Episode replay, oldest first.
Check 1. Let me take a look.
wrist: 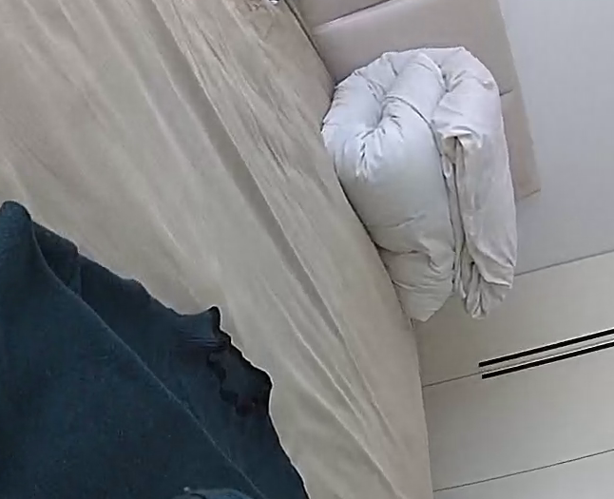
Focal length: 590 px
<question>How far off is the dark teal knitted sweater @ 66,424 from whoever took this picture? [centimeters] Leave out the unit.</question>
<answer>25</answer>
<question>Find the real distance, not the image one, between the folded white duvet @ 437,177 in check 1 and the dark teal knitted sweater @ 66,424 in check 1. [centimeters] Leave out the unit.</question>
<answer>121</answer>
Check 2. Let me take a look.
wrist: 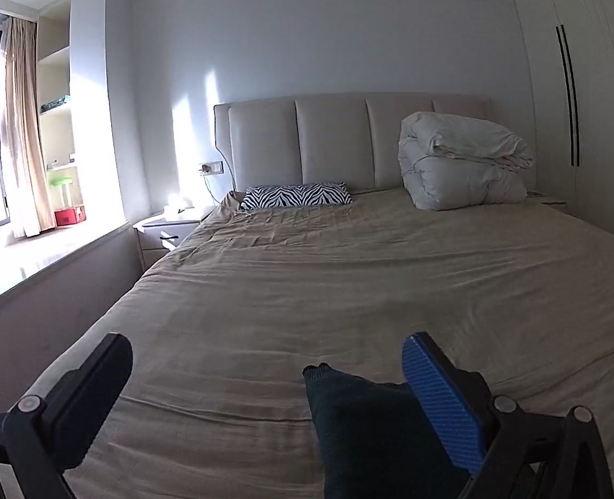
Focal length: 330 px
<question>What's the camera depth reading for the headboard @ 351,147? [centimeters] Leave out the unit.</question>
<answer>194</answer>
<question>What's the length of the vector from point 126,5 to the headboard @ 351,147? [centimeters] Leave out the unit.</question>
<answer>199</answer>
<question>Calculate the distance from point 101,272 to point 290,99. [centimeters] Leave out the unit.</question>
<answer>158</answer>
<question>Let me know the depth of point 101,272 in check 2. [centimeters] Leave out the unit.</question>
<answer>161</answer>
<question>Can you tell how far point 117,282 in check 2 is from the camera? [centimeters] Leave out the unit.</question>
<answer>175</answer>
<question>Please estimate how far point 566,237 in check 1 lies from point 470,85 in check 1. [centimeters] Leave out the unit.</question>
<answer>125</answer>
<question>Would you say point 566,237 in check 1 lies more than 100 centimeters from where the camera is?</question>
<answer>yes</answer>
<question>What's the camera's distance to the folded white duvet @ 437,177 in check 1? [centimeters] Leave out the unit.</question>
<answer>135</answer>
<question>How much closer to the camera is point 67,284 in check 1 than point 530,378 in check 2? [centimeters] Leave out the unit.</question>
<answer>11</answer>
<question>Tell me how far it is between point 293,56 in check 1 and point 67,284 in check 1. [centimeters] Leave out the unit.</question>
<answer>125</answer>
